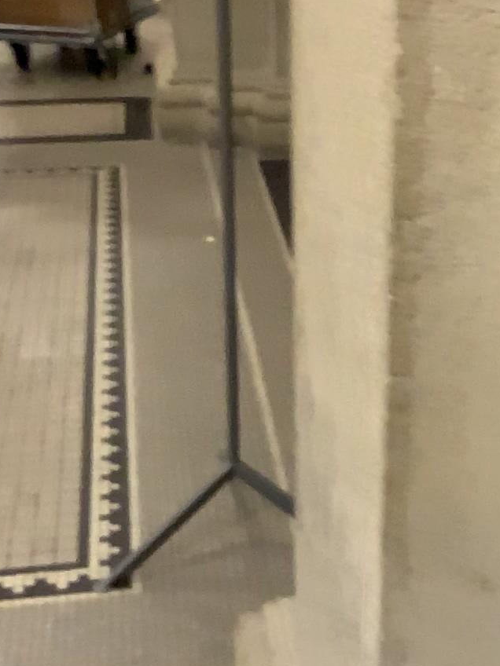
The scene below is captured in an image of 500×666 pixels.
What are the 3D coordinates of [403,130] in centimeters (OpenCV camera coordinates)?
(12, -16, 98)

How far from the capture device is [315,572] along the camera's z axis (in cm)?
167

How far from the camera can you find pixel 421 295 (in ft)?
3.37

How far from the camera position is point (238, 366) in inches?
92.4

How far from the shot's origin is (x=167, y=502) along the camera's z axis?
266 centimetres

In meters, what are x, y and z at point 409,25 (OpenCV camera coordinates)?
(0.12, -0.23, 0.95)

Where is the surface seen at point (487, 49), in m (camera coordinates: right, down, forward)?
(0.18, -0.21, 0.94)

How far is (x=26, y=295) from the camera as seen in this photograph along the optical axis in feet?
12.1

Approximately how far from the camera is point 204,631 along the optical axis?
229 centimetres

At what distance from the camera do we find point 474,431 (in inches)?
42.4

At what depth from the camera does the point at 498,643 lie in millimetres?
1180

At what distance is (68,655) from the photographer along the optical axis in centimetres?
225
